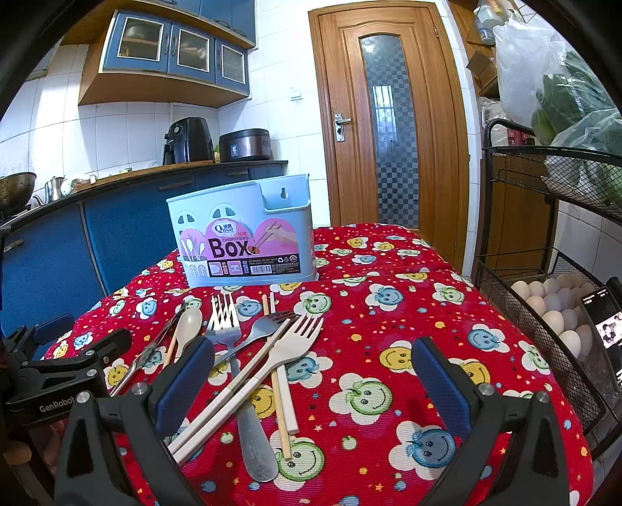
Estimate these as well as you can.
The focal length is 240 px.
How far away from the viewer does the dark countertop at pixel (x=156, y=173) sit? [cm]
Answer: ~61.1 centimetres
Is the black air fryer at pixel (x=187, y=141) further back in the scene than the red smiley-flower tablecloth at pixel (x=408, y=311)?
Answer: yes
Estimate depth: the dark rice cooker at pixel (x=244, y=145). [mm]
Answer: ~1174 millimetres
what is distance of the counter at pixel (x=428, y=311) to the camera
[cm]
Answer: ~20.6 centimetres
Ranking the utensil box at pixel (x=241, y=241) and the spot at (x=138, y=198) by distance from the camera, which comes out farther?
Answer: the spot at (x=138, y=198)
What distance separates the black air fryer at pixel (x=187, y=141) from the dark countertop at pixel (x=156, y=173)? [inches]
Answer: ~16.0 inches
